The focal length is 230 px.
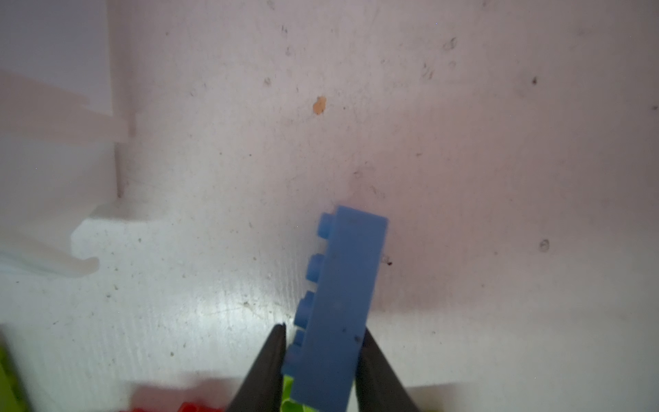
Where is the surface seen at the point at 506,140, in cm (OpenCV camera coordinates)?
(8.9, -2.8, 10.8)

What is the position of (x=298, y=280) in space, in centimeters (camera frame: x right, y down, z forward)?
(-0.9, 3.7, 11.9)

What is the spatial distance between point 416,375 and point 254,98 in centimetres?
15.7

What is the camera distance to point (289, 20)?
10.3 cm

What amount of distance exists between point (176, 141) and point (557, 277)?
0.644 ft

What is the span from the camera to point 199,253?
11.7 cm

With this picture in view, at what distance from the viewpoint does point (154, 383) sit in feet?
0.420

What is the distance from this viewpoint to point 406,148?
11.0 centimetres

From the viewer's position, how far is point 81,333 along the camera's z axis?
12.5 centimetres

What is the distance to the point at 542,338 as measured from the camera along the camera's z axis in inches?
4.67

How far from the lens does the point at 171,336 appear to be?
12.4cm

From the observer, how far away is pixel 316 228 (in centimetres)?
11.5

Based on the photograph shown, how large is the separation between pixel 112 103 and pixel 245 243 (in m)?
0.086

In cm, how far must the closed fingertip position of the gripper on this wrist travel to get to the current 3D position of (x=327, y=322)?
2.0

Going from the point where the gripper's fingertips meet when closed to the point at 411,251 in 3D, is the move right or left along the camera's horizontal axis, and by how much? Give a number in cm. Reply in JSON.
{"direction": "right", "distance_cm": 4.8}

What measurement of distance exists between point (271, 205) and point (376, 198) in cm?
5.2

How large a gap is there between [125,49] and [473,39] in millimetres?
157

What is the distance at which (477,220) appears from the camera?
4.44 inches

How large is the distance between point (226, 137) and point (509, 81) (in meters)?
0.133

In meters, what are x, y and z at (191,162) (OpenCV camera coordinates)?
(-0.060, -0.019, 0.111)

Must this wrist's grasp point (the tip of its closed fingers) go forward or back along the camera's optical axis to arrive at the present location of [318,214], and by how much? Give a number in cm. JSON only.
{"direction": "forward", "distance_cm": 2.0}

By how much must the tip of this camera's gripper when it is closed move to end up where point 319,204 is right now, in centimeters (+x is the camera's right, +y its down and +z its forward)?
(0.2, -5.0, 1.9)
